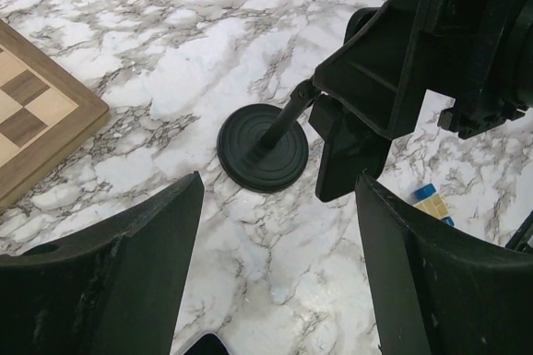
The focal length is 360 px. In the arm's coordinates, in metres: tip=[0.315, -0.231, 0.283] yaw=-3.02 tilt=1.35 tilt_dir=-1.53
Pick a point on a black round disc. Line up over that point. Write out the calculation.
Black round disc: at (261, 170)
Spot straight below the gripper: (200, 264)
Gap right in the image ≈ 0.056 m
Gap up in the image ≈ 0.107 m
Image right, in the arm's axes = (cos(yaw), sin(yaw)) = (cos(-3.02), sin(-3.02)) = (-0.993, -0.121)
Image up, in the arm's axes = (-sin(yaw), cos(yaw)) = (0.121, -0.993)
Move = gap right × image right + gap up × image up = 0.056 × (-0.993, -0.121) + 0.107 × (0.121, -0.993) = (-0.043, -0.113) m
Target = tip + move = (0.315, -0.231) + (-0.043, -0.113) = (0.272, -0.344) m
Length of the move = √((-0.043)² + (-0.113)²) = 0.121 m
Lined up to begin with (within 0.02 m)? 0.121 ≥ 0.02, so no
